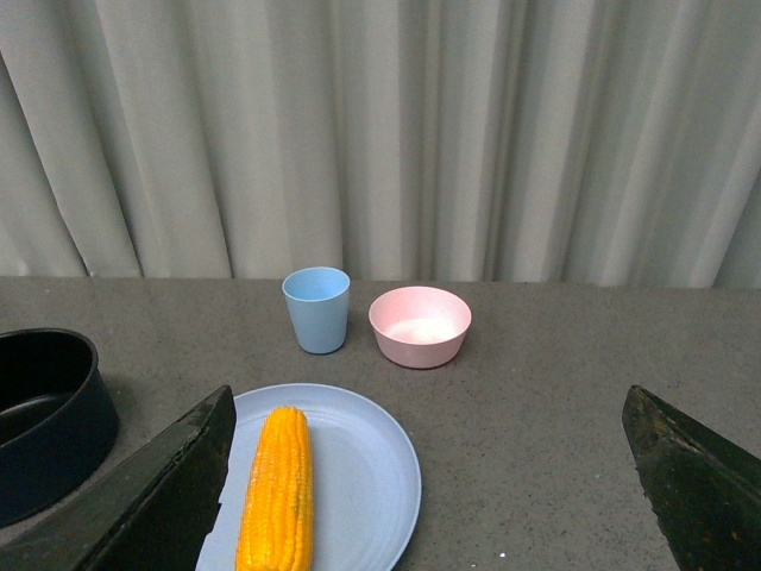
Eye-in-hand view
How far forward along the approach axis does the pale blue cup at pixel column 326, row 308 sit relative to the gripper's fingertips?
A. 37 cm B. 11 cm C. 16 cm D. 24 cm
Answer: A.
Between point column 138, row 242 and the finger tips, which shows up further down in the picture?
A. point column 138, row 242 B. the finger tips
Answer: B.
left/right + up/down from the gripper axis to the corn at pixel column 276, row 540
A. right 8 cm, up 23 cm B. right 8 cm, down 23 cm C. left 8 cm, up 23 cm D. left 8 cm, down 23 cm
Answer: D.
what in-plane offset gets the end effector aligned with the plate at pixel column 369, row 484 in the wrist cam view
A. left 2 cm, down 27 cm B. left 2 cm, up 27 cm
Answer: A.
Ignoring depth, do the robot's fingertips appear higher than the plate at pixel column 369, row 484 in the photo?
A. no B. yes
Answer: B.
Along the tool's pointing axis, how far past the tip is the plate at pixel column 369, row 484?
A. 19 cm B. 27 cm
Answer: A.
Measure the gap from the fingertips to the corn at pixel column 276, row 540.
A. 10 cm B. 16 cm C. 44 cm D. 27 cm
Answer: D.
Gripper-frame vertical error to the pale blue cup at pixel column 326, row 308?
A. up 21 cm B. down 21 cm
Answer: B.
